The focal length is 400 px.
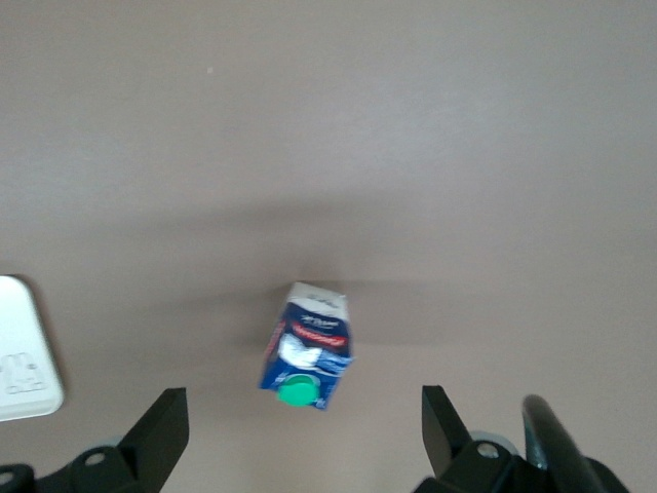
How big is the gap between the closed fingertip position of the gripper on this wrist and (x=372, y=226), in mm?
381

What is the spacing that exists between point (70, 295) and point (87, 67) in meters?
0.312

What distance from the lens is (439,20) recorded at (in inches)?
18.52

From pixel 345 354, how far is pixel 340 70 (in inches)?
13.39

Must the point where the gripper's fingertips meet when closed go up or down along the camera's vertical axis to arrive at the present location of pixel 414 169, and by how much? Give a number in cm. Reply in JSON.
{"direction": "up", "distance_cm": 16.0}

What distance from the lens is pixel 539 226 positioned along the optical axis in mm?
518

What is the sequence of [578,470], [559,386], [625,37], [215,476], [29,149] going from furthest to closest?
[215,476] → [559,386] → [29,149] → [625,37] → [578,470]

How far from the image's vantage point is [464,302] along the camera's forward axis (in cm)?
54.5

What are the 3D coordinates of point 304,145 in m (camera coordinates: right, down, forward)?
(-0.034, -0.132, 0.509)

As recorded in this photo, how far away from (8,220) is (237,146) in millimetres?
342

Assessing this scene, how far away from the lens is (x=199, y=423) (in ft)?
1.986

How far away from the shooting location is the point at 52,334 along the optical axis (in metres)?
0.582

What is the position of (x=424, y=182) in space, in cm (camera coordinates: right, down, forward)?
(12.0, -8.5, 51.3)

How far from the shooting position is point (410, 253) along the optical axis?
53.4 cm

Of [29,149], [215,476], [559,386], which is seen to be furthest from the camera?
[215,476]

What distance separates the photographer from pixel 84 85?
0.504 m

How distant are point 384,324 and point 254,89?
1.165ft

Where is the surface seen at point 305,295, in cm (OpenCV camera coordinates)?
(-3.2, 5.8, 49.1)

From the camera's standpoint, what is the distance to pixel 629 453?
58.5cm

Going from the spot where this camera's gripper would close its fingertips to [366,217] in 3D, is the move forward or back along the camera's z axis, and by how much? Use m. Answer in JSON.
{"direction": "forward", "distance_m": 0.362}

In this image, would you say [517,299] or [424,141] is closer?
[424,141]

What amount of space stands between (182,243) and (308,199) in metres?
0.185

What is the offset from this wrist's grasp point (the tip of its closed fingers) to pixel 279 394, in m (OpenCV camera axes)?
(-0.035, 0.071, 0.190)

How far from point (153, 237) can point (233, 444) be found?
13.29 inches

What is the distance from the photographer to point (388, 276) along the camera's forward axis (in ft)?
1.779

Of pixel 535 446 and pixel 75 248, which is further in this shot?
pixel 75 248
